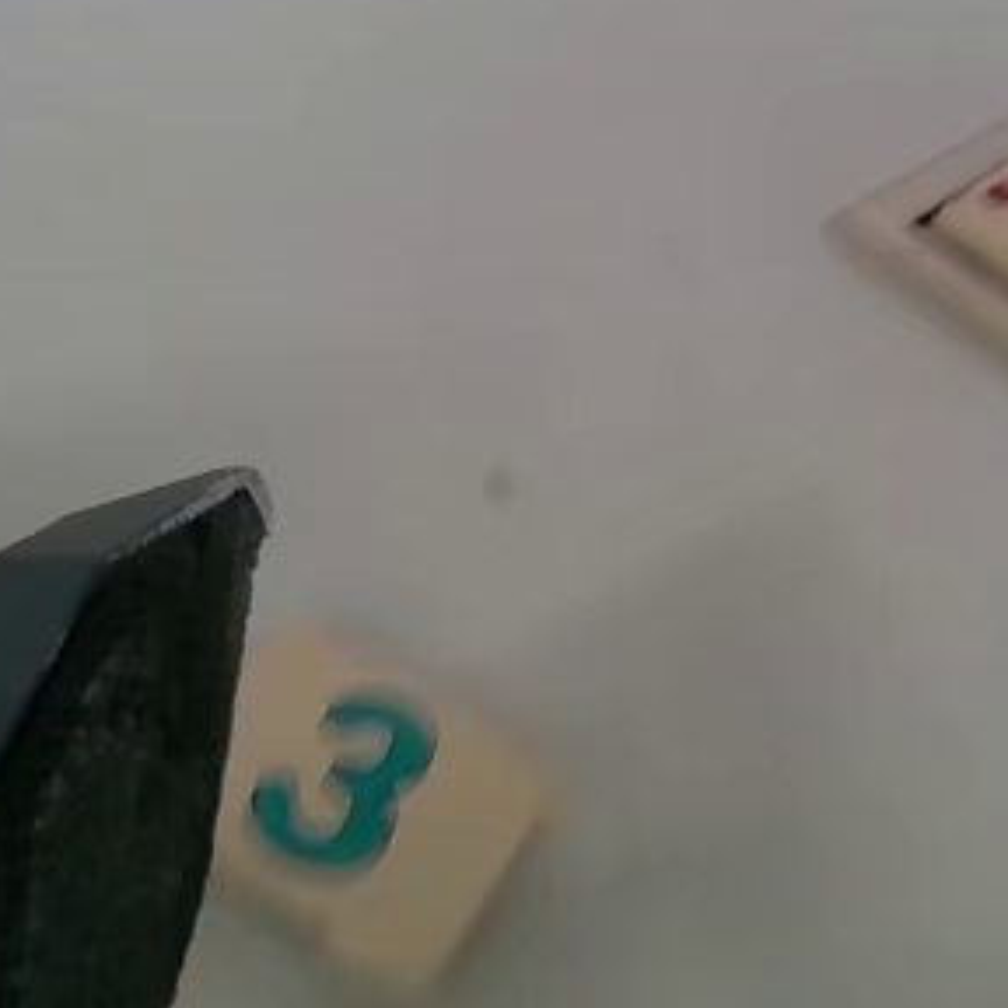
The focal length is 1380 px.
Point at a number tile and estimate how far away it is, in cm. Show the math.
Position in the image: (379, 813)
Opposite edges: (280, 916), (428, 687)
Apparent span = √((428 − 280)² + (916 − 687)²) = 273 px
Real span ≈ 2.8 cm
Distance from the camera = focal length × real span / apparent span = 1380 × 2.8 / 273 = 14.2 cm
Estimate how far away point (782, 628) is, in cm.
16.0
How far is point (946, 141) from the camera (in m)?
0.240
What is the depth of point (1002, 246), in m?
0.213
